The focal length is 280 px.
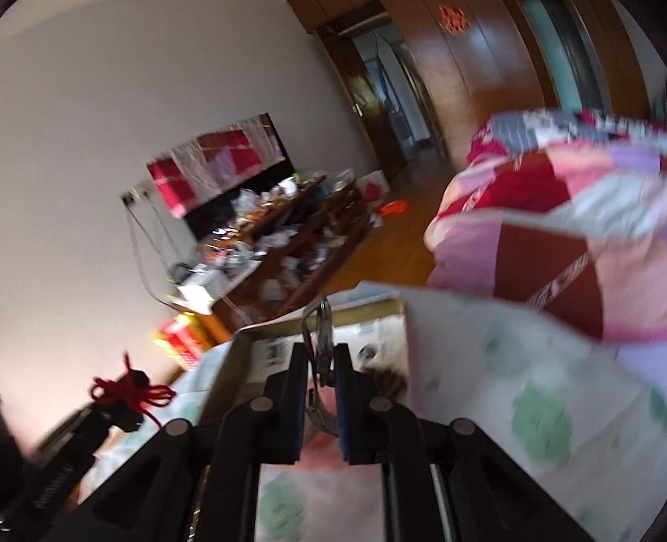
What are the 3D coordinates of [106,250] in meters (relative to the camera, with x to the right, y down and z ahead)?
(-1.158, -0.119, 1.052)

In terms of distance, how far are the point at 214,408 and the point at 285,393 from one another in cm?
21.2

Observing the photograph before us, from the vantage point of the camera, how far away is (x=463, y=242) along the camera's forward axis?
43.6 centimetres

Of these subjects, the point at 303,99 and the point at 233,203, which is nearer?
the point at 233,203

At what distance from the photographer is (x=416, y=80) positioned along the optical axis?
2.924 m

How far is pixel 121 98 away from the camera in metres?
1.001

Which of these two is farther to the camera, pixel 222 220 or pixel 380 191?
pixel 380 191

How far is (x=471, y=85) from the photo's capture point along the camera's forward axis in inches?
75.13

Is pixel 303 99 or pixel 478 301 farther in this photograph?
pixel 303 99

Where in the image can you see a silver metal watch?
(322, 334)

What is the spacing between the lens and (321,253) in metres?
1.683

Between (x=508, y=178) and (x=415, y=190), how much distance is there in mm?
2082

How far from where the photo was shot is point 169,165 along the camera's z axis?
115.5 centimetres

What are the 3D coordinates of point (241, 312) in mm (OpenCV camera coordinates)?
(-418, 186, 1192)

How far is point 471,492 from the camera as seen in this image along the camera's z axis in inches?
1.69

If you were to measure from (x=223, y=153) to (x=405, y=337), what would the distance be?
154.8 cm

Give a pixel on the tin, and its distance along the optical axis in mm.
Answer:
[234,357], 297 mm

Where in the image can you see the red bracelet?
[131, 391]

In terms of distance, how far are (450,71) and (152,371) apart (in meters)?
3.345

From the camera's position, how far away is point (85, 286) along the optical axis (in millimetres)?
957
